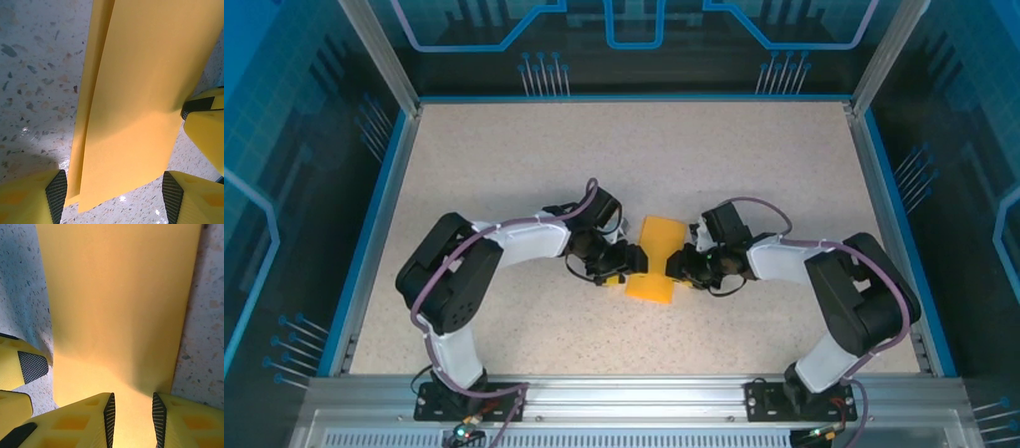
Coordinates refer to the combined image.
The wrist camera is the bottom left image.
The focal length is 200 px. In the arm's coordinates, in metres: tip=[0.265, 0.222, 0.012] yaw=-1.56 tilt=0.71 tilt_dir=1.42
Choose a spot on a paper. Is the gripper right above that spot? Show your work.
Paper: pixel (121, 295)
Where the gripper would land: (144, 394)
Error right in the picture ≈ -0.011 m
Error up in the picture ≈ 0.048 m
Picture right, in the arm's axes = (cos(yaw), sin(yaw)) = (cos(-1.56), sin(-1.56)) = (0.011, -1.000)
Picture up, in the arm's axes = (-sin(yaw), cos(yaw)) = (1.000, 0.011)
Move = error right · picture right + error up · picture up = -0.011 · (0.011, -1.000) + 0.048 · (1.000, 0.011) = (0.048, 0.012) m
Goal = tip + move = (0.265, 0.222) + (0.048, 0.012) = (0.313, 0.234) m
Distance to move = √(0.048² + 0.012²) = 0.049 m
Lined up (within 0.02 m)? 0.049 ≥ 0.02, so no
